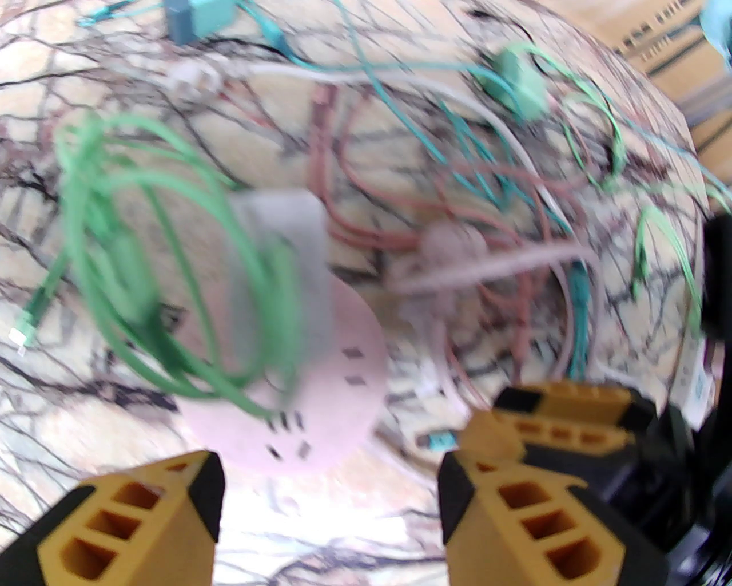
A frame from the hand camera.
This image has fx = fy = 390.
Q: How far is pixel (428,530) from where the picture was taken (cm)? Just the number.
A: 19.4
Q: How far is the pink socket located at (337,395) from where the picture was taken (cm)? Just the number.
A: 16.8
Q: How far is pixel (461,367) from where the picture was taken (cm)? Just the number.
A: 21.2
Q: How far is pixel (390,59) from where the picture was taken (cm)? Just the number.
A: 23.4
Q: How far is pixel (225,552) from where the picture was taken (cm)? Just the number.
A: 17.1
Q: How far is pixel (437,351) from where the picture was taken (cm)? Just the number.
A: 20.2
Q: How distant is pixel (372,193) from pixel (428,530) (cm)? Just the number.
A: 21.0
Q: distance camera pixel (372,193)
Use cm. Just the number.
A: 21.6
